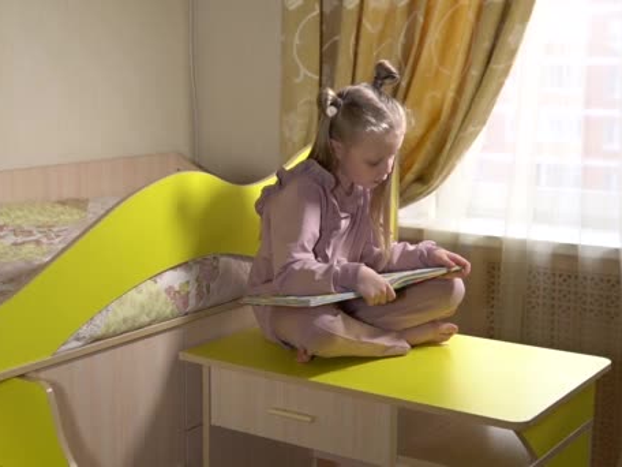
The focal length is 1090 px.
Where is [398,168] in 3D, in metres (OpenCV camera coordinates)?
(0.23, -0.17, 2.83)

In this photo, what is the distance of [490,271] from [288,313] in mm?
900

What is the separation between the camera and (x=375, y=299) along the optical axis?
6.72ft

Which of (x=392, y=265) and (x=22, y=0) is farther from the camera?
(x=22, y=0)

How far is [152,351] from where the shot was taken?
2.24 meters

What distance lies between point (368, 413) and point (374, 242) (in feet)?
1.42

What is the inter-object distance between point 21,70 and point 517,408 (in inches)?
64.9

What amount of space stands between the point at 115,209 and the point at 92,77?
1074 mm

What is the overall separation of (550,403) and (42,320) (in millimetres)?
917

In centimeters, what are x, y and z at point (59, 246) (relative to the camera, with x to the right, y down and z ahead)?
(-56, 3, 241)

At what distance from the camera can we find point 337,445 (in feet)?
6.60

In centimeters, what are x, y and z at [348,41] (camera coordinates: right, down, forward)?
(10, -51, 289)

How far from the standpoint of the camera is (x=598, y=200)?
8.76ft

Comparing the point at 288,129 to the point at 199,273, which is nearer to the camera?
the point at 199,273

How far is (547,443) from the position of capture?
6.47 feet

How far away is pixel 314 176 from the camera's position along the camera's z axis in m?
2.15

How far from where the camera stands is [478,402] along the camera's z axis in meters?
1.89

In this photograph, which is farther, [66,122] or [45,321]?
[66,122]

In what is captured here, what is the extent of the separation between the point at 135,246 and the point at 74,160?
985mm

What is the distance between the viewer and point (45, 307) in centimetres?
198

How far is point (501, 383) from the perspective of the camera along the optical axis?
201cm
